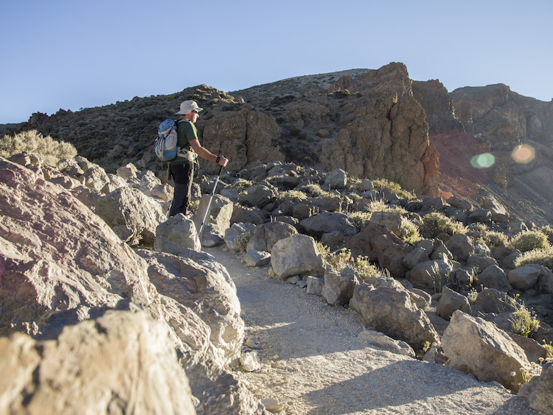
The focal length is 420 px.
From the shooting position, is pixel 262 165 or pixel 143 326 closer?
pixel 143 326

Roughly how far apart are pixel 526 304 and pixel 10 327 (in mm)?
7933

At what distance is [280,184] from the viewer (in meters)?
15.2

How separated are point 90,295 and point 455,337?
297cm

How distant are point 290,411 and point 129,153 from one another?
27.2 metres

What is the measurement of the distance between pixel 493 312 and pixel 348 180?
11.6 metres

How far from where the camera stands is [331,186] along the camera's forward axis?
15.5 m

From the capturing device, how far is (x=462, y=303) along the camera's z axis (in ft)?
18.2

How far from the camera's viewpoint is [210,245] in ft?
24.7

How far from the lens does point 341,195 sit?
12861 millimetres

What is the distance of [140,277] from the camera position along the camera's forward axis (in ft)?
8.68

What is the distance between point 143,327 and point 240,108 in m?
30.6

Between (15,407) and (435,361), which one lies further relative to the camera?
(435,361)

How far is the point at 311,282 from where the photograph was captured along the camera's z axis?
5307mm

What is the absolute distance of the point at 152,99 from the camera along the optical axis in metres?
42.5

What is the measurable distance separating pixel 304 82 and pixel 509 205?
35096 mm

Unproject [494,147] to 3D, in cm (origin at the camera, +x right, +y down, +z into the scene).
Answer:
(3541, -984, 6603)

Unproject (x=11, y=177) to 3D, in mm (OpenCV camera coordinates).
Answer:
(-1581, -177, 2608)

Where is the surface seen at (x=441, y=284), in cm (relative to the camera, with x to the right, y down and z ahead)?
(291, 136, 723)

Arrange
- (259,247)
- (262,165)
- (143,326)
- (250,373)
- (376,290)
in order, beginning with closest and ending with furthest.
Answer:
(143,326), (250,373), (376,290), (259,247), (262,165)

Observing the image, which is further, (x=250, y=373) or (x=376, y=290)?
(x=376, y=290)

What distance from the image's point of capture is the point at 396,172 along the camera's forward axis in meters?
30.0

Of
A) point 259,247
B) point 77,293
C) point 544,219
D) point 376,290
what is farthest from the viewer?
point 544,219
